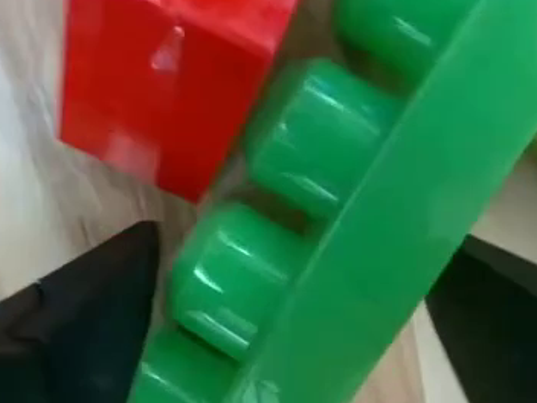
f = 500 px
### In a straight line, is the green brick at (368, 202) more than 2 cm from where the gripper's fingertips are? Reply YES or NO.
YES.

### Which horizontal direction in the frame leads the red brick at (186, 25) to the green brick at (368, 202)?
Right.

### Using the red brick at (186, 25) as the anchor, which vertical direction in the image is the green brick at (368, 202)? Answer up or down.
Down.

